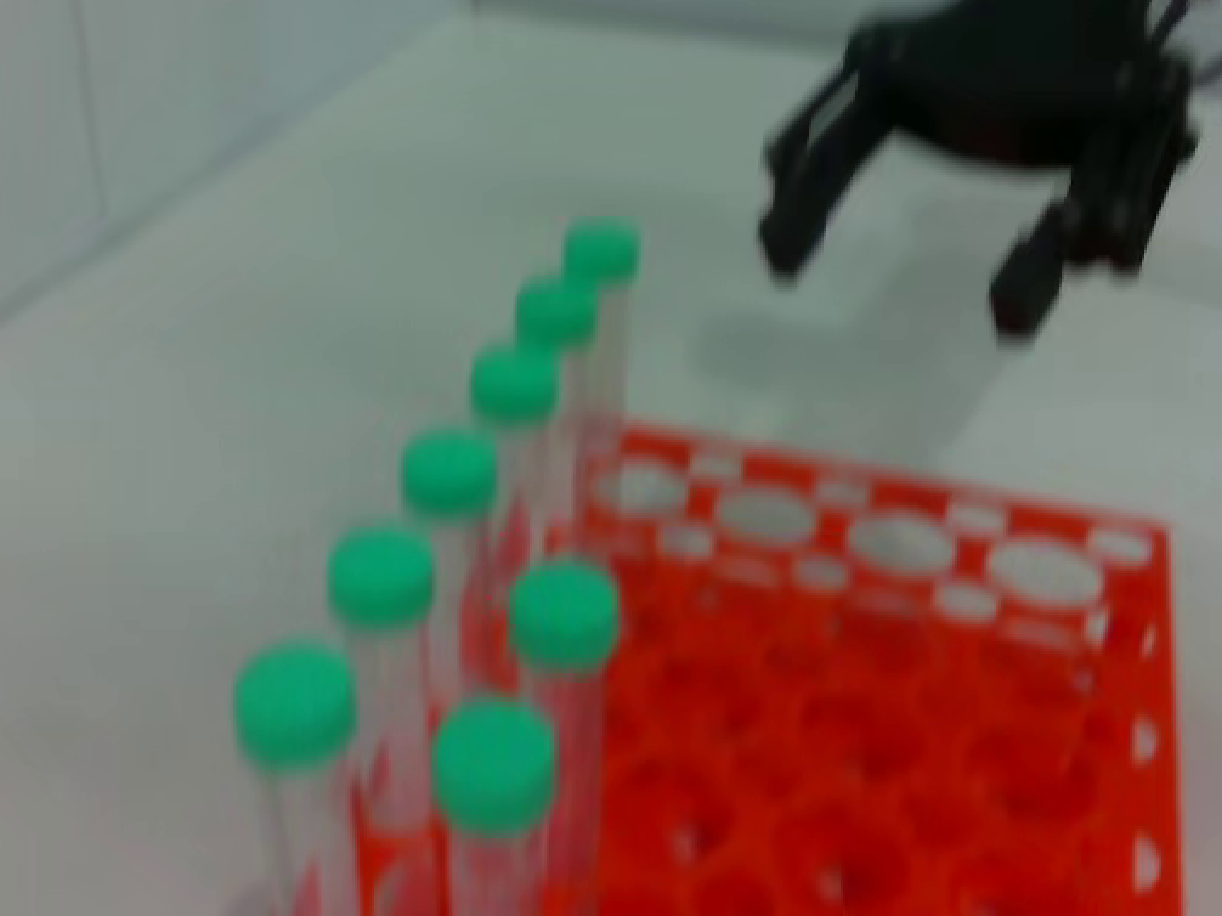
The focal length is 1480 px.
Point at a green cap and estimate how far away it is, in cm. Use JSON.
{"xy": [494, 751], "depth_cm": 24.2}
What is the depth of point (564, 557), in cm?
39.2
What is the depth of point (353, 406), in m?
0.553
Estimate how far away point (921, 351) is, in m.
0.594
